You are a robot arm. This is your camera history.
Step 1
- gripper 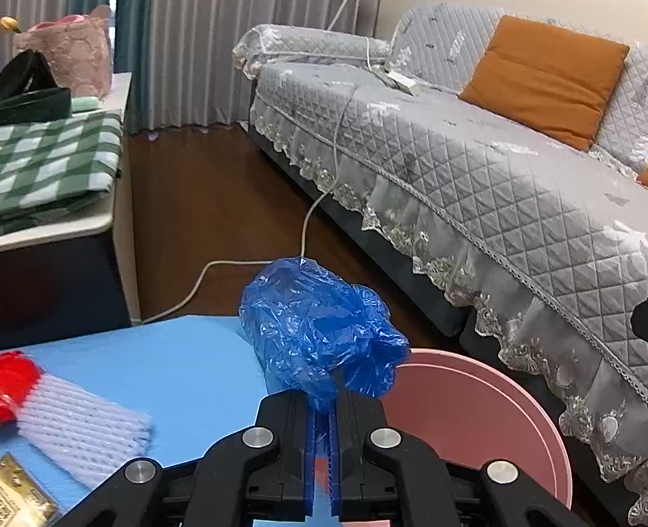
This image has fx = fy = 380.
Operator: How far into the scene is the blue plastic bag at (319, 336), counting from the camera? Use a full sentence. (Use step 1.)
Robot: The distance between the lens and the blue plastic bag at (319, 336) is 113 millimeters.
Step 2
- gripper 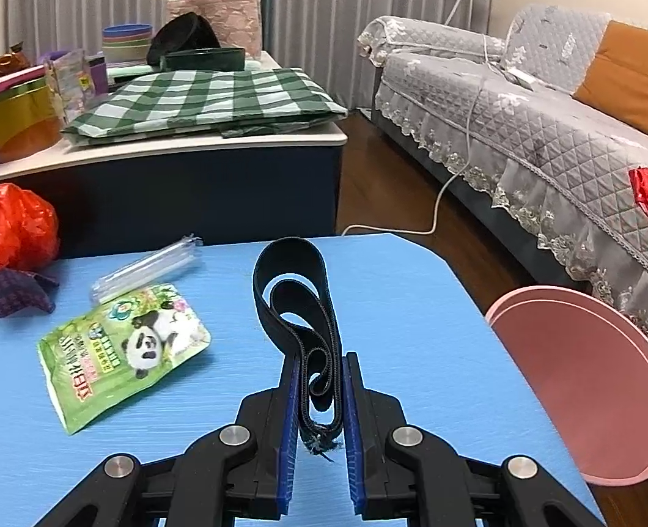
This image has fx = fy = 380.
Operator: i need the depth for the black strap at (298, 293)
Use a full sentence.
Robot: The black strap at (298, 293) has a depth from the camera of 125 millimeters.
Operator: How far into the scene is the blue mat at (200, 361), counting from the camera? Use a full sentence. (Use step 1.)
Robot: The blue mat at (200, 361) sits 272 millimeters from the camera.
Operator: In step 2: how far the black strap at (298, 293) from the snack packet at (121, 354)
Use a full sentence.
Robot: The snack packet at (121, 354) lies at a distance from the black strap at (298, 293) of about 166 millimeters.
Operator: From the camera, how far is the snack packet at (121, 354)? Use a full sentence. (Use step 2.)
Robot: The snack packet at (121, 354) lies at roughly 220 millimeters from the camera.
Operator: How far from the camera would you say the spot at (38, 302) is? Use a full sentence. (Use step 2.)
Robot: The spot at (38, 302) lies at roughly 249 millimeters from the camera.
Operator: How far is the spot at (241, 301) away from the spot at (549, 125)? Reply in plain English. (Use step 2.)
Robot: Straight-line distance, the spot at (241, 301) to the spot at (549, 125): 721 millimeters.
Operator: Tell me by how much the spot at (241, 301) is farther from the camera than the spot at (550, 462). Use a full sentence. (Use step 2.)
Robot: Relative to the spot at (550, 462), the spot at (241, 301) is further back by 105 millimeters.
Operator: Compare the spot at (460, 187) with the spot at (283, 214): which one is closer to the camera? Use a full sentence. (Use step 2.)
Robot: Between the spot at (460, 187) and the spot at (283, 214), the one more in the foreground is the spot at (283, 214).
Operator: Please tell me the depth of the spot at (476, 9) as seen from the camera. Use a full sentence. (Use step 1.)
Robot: The depth of the spot at (476, 9) is 1194 millimeters.
